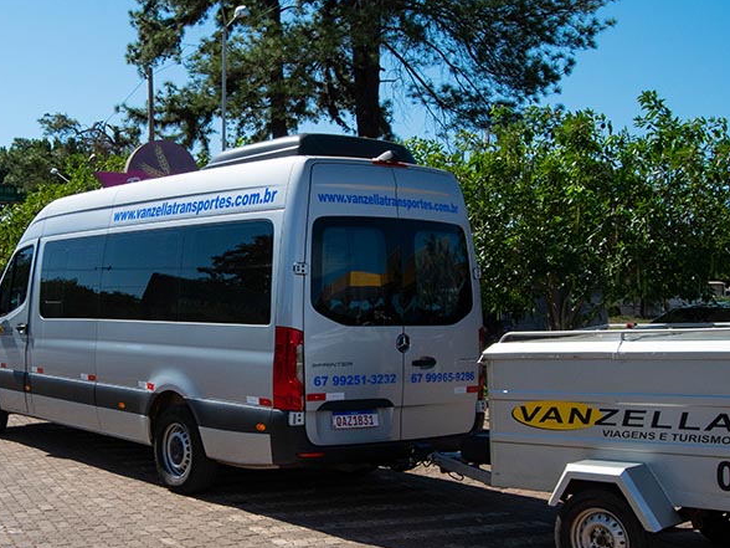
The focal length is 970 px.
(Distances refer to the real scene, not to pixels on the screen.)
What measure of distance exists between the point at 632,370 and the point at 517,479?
1068 mm

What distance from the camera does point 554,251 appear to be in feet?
41.2

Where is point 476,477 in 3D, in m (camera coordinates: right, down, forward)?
(0.75, 1.38, 6.63)

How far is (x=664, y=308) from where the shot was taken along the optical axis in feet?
46.2

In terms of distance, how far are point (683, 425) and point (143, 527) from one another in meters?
3.90

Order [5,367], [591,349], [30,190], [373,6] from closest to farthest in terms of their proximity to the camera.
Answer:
1. [591,349]
2. [5,367]
3. [373,6]
4. [30,190]

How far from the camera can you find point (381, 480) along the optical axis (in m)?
9.17

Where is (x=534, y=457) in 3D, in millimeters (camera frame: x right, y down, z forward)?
(1040, 1135, 6089)

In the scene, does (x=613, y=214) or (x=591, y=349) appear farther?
(x=613, y=214)

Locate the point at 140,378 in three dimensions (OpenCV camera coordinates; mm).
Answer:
(-2021, 940, 8638)

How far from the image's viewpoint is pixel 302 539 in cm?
690

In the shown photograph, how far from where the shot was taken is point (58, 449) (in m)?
10.8

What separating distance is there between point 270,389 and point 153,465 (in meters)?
3.28

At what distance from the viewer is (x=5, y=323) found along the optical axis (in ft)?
36.9

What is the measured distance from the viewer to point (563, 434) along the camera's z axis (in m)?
5.94

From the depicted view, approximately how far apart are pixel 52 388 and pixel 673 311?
794 cm

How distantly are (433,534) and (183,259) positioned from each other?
317cm

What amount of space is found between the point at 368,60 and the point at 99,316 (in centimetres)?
1205

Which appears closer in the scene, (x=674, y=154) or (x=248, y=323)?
(x=248, y=323)

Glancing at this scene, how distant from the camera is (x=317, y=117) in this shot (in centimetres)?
2292

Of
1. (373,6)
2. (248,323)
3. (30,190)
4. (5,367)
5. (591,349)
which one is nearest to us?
(591,349)

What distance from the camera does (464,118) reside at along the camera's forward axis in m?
20.8
